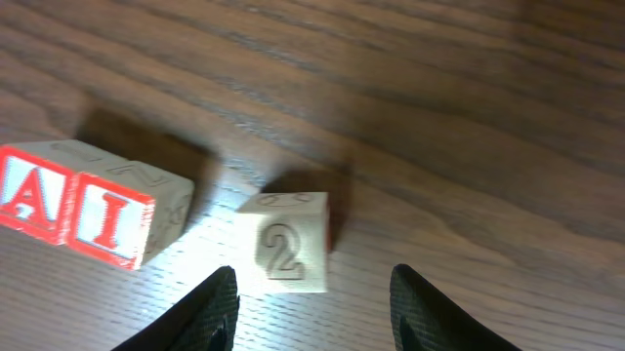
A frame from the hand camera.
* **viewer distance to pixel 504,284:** 13 cm
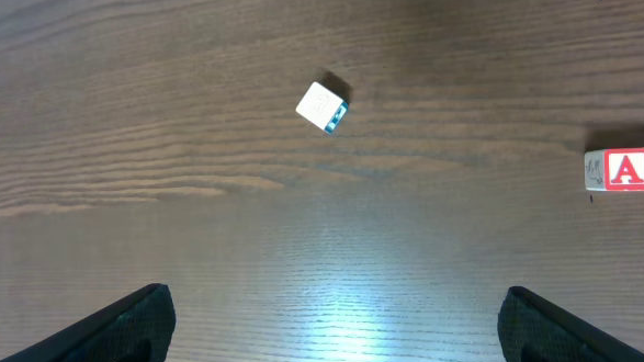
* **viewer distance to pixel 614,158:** 24 cm
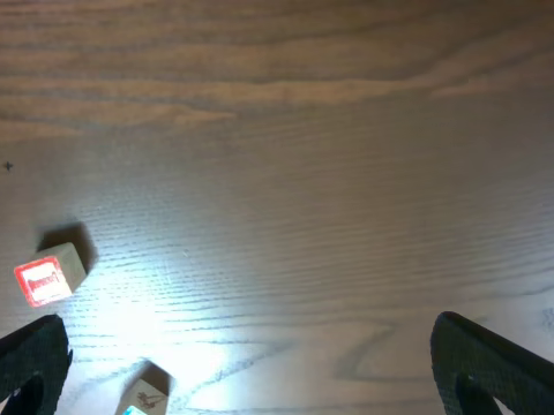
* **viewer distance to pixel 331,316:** 30 cm
